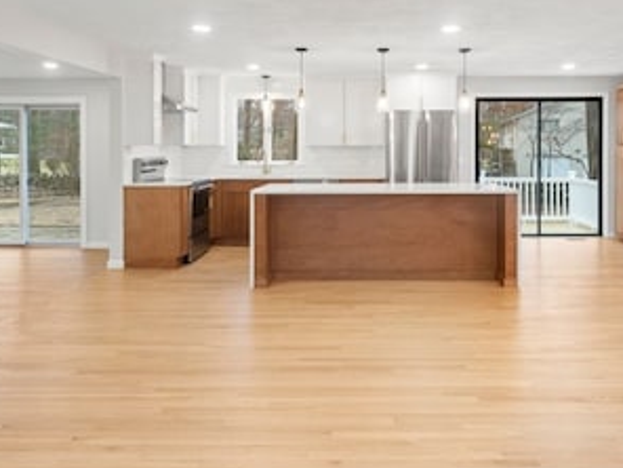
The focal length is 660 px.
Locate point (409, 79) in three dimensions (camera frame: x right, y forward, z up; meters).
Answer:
(1.39, 9.01, 2.19)

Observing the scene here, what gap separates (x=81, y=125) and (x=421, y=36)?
16.9 ft

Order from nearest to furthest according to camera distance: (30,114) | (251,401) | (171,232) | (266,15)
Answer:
(251,401)
(266,15)
(171,232)
(30,114)

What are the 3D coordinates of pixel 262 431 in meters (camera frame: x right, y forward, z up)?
(-0.22, 3.22, -0.90)

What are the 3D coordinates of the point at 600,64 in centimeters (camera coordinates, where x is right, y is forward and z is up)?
(360, 777, 211)

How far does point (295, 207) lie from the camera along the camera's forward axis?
671cm

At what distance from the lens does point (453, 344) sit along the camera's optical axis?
14.7ft

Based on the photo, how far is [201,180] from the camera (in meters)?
8.69

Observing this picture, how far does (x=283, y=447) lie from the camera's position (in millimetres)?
3045

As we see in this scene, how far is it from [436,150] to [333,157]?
151cm

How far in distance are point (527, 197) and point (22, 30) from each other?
23.5 feet

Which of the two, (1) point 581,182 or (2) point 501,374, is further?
(1) point 581,182

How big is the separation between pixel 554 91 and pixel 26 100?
7296mm

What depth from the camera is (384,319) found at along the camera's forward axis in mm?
5166

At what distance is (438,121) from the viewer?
9035mm

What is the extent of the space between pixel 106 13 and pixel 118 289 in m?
2.56

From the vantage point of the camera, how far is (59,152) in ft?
30.0

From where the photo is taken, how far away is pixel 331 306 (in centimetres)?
560

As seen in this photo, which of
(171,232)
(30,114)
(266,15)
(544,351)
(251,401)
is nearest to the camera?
(251,401)

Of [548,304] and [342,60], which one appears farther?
[342,60]

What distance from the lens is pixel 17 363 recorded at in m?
4.28

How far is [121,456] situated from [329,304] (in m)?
2.84
